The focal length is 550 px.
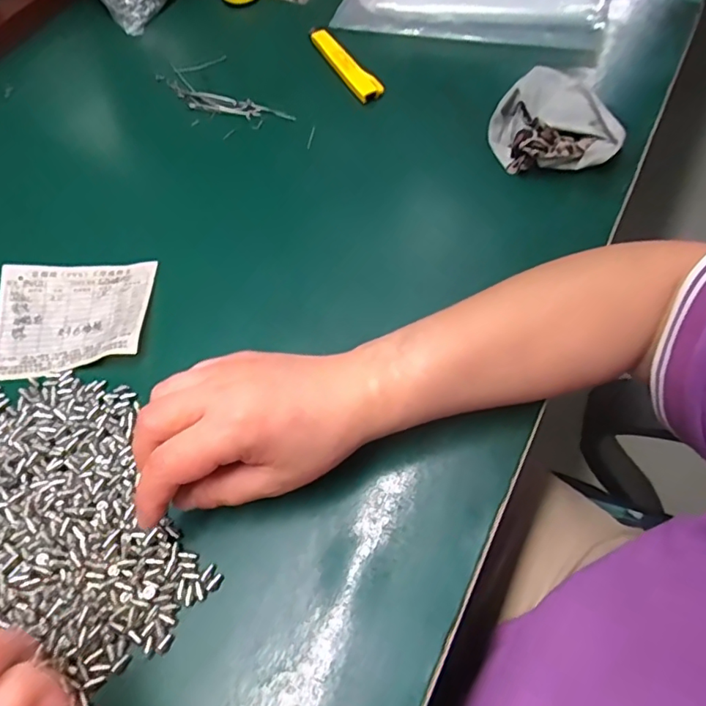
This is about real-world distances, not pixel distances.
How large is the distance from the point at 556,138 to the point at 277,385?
31.2 centimetres

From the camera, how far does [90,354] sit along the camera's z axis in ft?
1.21

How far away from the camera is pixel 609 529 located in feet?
1.64

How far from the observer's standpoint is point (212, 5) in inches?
24.48

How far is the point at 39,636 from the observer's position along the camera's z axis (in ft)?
0.91

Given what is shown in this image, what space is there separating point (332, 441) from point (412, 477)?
0.07m

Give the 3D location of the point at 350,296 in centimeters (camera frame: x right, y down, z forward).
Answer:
(-0.4, -8.8, 84.5)

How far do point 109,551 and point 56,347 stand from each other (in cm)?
15.9

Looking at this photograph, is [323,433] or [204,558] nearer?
[323,433]

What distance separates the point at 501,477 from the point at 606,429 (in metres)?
0.22

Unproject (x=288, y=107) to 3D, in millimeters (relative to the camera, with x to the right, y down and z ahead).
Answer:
(-77, -296, 659)

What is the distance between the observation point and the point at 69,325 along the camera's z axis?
0.39m

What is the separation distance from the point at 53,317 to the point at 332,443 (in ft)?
0.81

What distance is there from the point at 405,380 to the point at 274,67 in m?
0.50

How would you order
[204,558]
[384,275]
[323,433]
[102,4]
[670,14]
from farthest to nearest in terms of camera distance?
[384,275]
[102,4]
[670,14]
[204,558]
[323,433]

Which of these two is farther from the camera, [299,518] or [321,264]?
[321,264]

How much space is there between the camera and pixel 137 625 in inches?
11.15

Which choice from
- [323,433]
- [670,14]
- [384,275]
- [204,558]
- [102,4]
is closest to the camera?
[323,433]

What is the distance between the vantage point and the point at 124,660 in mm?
278

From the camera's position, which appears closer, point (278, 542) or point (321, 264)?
point (278, 542)

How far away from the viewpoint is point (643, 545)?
0.29 m

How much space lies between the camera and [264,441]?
259mm

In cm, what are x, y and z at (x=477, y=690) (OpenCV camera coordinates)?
(8.7, 23.4, 38.0)
